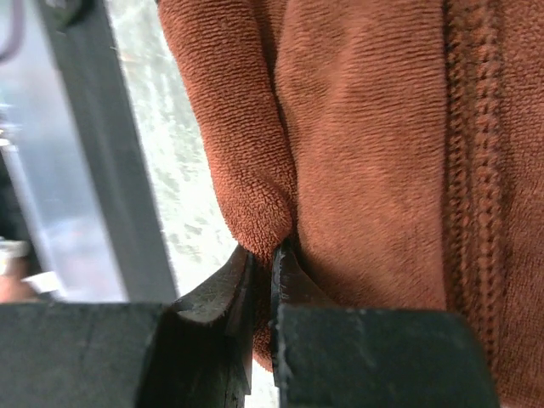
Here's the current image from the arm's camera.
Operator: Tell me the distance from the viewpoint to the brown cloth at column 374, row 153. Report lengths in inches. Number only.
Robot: 3.8
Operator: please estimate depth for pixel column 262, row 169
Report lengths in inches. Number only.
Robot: 4.5
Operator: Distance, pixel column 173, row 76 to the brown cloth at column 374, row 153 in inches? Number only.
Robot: 6.0
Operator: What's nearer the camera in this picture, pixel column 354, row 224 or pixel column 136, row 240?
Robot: pixel column 354, row 224
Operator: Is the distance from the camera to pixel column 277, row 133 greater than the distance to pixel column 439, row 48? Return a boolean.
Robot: True
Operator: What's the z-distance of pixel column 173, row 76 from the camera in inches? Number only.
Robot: 7.9
